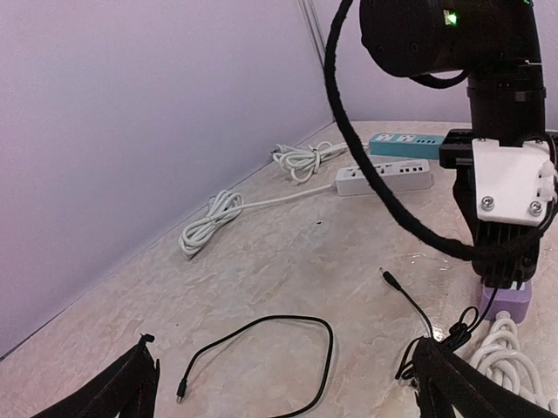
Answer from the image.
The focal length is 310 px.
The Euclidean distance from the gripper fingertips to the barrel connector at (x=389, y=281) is 255 mm.
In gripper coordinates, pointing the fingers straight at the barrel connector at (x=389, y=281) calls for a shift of 120 mm right and 124 mm down.
